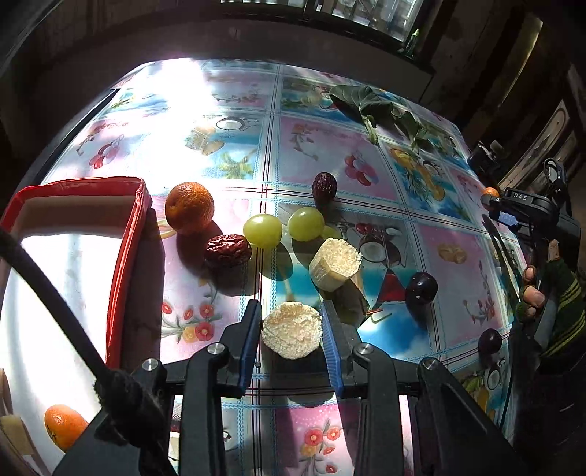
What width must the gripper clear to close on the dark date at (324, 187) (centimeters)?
Approximately 2.1 centimeters.
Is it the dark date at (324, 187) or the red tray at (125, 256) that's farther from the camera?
The dark date, I'd say.
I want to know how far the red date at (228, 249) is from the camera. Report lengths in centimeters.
13.5 centimeters or so.
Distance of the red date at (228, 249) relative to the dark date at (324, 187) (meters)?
About 0.093 meters.
